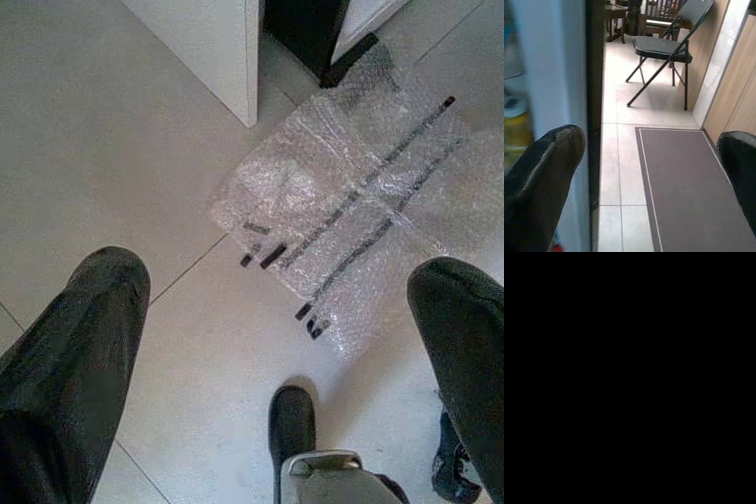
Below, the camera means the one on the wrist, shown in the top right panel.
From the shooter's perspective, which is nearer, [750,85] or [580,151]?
[580,151]

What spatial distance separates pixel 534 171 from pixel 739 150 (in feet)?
0.243

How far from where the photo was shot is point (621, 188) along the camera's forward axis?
40.13 inches

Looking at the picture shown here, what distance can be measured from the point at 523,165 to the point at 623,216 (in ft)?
3.049

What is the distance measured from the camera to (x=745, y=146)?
7.9cm

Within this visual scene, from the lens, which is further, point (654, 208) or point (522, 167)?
point (654, 208)

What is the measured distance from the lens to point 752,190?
0.077 metres

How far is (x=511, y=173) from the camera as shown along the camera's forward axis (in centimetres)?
6.3

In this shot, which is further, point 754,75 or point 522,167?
point 754,75

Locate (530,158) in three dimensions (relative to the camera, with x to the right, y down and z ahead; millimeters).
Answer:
(-32, 10, 68)

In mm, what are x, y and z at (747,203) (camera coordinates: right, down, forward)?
(45, 30, 81)

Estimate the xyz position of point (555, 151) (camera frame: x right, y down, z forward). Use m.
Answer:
(-0.026, 0.009, 0.074)

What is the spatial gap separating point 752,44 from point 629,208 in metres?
0.994

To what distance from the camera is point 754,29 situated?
3.405 feet

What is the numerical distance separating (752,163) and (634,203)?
3.143 ft

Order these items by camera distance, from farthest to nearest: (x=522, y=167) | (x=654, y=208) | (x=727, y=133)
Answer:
1. (x=654, y=208)
2. (x=727, y=133)
3. (x=522, y=167)

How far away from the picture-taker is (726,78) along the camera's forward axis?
1264 millimetres

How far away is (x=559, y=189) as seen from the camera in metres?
0.080

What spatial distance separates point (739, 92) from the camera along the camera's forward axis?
1146 mm

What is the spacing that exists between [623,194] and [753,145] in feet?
3.196

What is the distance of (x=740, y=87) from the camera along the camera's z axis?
1.137m

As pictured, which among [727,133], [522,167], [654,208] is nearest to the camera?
[522,167]

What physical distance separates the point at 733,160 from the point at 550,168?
7.2 cm
